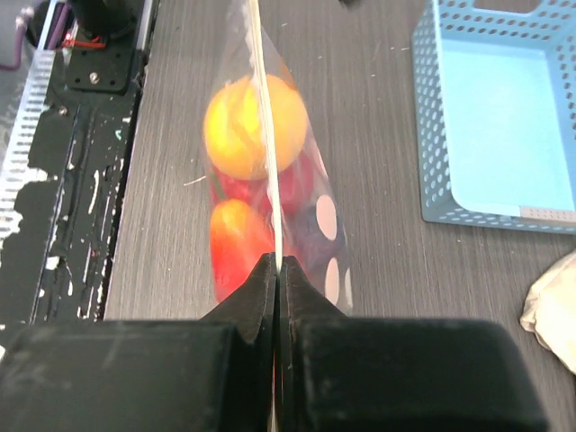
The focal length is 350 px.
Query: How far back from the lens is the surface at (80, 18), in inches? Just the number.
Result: 15.9
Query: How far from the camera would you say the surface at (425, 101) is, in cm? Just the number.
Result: 40.7
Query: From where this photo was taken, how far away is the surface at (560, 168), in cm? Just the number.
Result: 43.2
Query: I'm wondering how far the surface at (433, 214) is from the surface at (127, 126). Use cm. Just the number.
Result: 35.8
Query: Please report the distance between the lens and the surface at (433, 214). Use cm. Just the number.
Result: 37.8
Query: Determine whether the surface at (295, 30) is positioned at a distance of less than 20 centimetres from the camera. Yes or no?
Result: No
